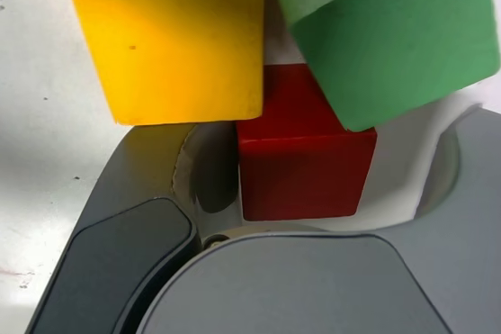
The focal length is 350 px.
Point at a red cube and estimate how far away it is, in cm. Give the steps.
Position in the image: (304, 149)
Edges: (238, 144), (376, 137)
Span in pixels = √((376 − 238)² + (144 − 137)²) = 138 px
Real span ≈ 3.8 cm
Distance from the camera = focal length × real span / span in pixels = 350 × 3.8 / 138 = 9.6 cm
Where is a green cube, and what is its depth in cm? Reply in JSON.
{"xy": [389, 9], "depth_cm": 7.6}
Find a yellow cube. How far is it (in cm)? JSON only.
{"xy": [173, 24], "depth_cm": 7.8}
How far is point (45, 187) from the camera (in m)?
0.174
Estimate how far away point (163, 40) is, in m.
0.080
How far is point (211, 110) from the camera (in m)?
0.092
